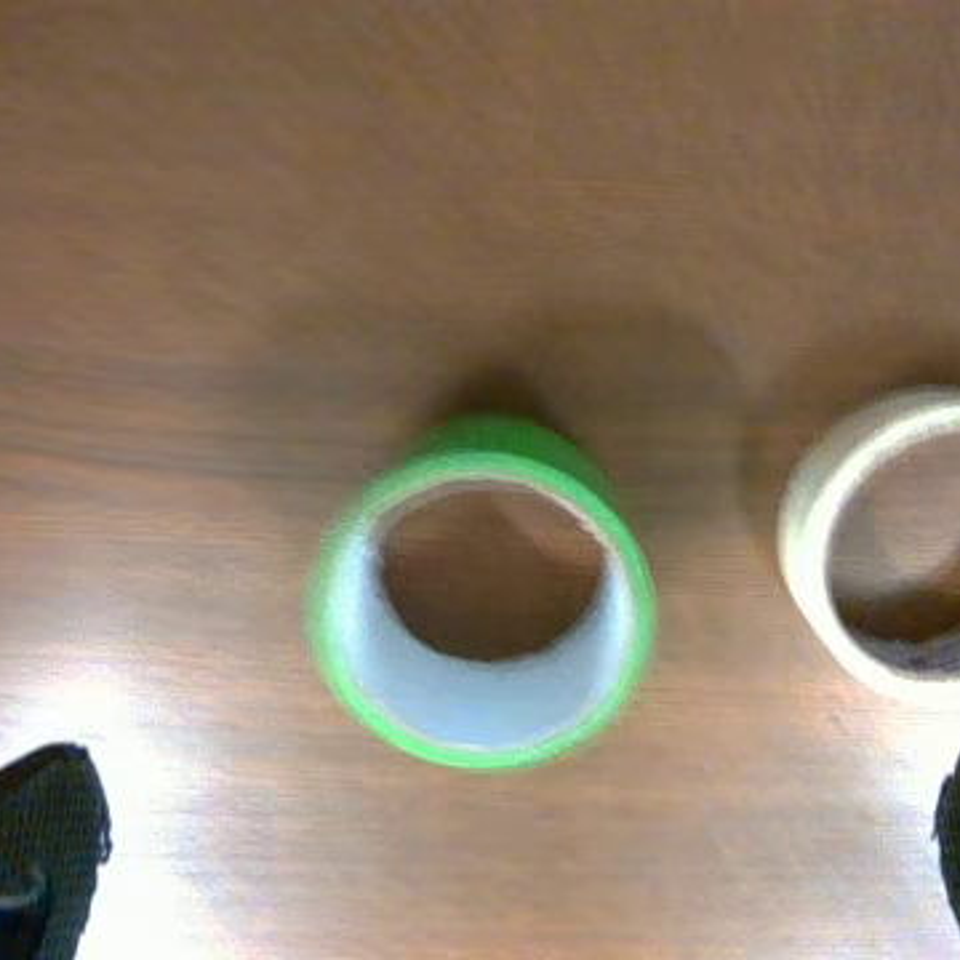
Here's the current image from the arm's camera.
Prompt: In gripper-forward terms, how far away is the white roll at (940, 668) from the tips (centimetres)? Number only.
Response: 14

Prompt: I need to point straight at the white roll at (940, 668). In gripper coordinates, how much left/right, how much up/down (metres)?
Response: right 0.13 / down 0.10

